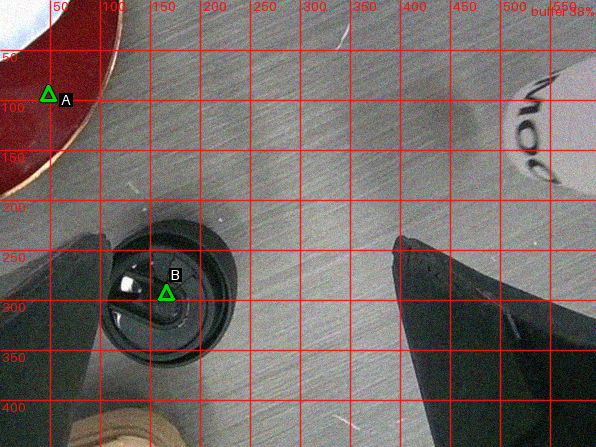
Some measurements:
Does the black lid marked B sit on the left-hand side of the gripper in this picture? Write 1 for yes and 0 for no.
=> 1
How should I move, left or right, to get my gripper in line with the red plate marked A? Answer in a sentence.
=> For the red plate marked A, it's left.
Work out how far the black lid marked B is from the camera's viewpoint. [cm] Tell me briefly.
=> 29.8 cm or so.
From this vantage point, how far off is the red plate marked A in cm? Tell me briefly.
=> 34.1 cm or so.
